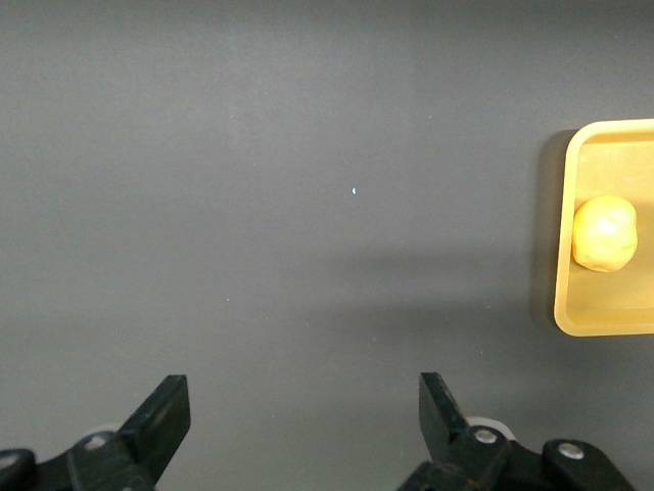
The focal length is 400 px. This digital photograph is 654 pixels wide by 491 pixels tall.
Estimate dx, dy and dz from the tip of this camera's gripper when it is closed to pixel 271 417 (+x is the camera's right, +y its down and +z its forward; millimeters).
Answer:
(-73, 176, 397)

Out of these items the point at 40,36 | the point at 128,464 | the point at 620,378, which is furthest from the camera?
the point at 620,378

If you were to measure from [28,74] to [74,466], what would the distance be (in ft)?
1.760

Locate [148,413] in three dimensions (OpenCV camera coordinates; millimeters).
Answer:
(-56, 50, 121)

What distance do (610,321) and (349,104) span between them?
43.2 cm

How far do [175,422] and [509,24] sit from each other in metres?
0.514

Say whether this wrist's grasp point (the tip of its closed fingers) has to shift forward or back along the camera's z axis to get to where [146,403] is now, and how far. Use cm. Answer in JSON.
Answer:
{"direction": "back", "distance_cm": 3.8}

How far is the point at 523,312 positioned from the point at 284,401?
0.348 m

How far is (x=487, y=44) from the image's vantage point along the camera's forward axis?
0.452 metres

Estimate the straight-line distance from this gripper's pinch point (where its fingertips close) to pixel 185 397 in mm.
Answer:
47

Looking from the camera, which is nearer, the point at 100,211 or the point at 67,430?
the point at 100,211

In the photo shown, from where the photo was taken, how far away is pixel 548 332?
529 mm

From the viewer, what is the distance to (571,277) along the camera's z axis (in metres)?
0.509

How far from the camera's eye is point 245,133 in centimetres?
47.6

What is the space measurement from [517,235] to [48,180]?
0.594 m

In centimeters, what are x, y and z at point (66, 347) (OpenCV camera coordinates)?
(-36.2, 13.4, 54.0)

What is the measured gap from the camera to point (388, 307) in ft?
1.717

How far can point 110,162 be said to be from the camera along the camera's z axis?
19.06 inches

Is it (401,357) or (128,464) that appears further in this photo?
(401,357)

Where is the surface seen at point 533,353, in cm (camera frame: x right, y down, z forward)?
(27.8, 14.1, 53.6)

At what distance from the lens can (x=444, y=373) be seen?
1.784 ft

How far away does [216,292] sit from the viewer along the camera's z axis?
1.707ft

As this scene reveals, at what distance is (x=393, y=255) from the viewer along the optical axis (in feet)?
1.665

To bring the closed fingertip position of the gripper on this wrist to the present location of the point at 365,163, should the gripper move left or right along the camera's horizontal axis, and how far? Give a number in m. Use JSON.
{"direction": "right", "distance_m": 0.053}

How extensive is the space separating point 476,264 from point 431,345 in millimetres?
124

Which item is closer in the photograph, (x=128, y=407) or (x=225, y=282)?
(x=225, y=282)

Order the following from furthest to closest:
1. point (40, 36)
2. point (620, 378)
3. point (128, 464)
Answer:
point (620, 378) > point (40, 36) > point (128, 464)
